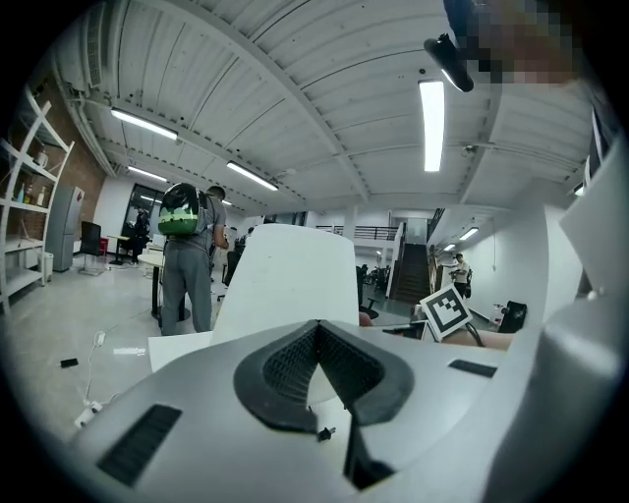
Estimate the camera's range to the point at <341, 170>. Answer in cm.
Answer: The camera is 266.0 centimeters from the point at <341, 170>.
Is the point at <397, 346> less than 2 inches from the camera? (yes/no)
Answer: no
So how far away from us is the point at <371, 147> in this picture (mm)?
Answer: It's roughly 1902 millimeters from the lens.
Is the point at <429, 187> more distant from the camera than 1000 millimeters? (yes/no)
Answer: yes
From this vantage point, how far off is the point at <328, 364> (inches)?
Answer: Somewhere near 3.6 inches.
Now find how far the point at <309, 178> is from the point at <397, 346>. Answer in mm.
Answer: Roughly 3521 millimeters in a straight line.
